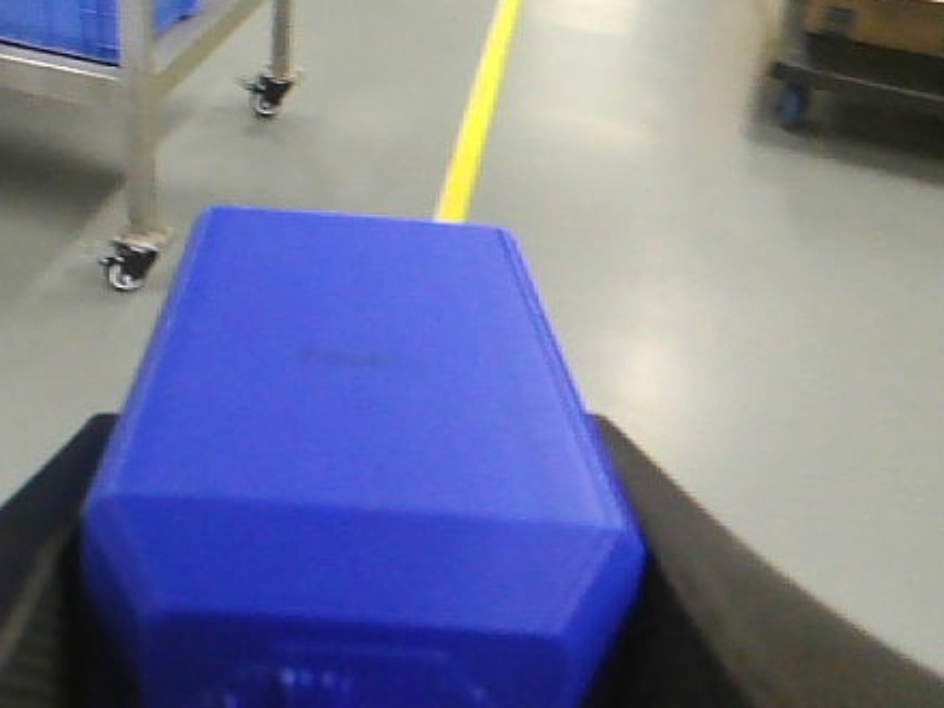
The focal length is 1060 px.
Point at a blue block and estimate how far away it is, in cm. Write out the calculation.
Pixel: (357, 518)
Opposite edges: (93, 492), (618, 492)
Size in the image = 618 − 93 = 525 px
Real size ≈ 4.5 cm
Distance = focal length × real size / size in the image = 1060 × 4.5 / 525 = 9.1 cm
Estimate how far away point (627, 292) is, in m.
1.971
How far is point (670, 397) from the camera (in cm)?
172.1
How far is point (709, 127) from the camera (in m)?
2.605
